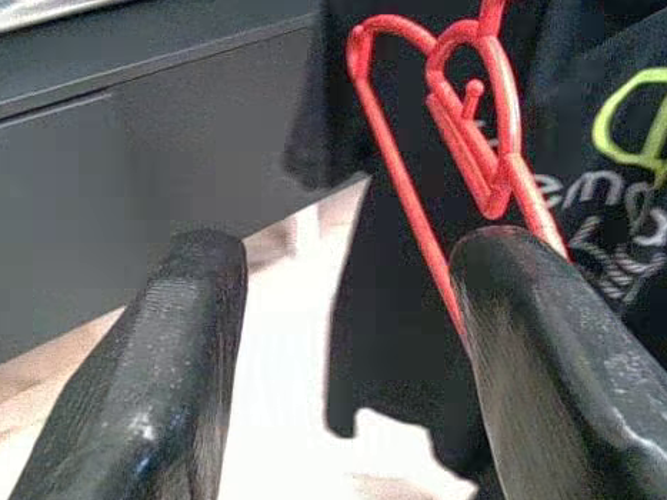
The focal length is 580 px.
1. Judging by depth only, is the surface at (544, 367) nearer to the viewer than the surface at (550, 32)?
yep
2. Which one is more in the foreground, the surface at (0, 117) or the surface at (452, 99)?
surface at (452, 99)
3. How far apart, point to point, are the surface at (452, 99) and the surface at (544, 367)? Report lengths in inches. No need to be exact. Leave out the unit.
8
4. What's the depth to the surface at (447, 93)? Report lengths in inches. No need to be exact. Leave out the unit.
10
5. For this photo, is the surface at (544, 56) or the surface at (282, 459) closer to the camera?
surface at (544, 56)
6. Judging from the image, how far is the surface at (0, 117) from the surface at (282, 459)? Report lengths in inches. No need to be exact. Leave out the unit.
24
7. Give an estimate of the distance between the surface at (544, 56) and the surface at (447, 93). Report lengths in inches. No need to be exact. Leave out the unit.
5
